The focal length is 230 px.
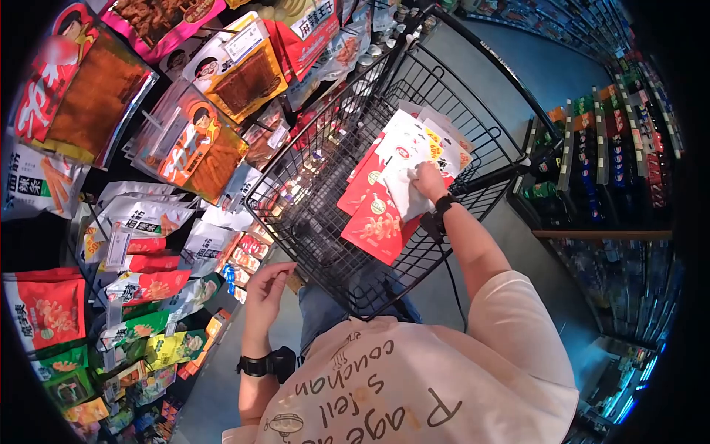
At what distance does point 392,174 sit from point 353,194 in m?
0.113

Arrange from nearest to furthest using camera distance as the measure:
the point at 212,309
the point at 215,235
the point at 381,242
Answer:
1. the point at 381,242
2. the point at 215,235
3. the point at 212,309

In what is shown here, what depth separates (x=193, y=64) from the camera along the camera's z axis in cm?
25.9

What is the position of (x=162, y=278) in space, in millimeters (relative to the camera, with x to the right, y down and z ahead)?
(-430, 160, 394)

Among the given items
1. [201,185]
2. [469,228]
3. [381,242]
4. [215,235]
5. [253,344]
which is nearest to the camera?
[253,344]

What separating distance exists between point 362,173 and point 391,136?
0.412 ft

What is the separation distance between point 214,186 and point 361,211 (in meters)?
0.370

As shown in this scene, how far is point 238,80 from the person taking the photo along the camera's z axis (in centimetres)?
37.9

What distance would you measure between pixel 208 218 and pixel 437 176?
2.147 feet

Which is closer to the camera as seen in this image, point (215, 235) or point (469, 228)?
point (469, 228)

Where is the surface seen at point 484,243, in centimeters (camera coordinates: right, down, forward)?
(21.5, 4.9, 29.6)

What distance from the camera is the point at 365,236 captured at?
1.950ft

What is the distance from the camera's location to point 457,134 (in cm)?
52.2

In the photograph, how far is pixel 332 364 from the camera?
0.244 m

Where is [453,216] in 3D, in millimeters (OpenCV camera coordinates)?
(199, 10, 378)

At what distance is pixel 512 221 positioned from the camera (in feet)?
4.531

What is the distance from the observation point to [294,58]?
0.433m

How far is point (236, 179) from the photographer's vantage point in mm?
635

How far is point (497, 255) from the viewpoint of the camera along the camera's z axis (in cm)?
27.3

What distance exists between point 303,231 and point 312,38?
3.081ft

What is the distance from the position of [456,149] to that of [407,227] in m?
0.255

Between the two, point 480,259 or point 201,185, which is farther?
point 201,185
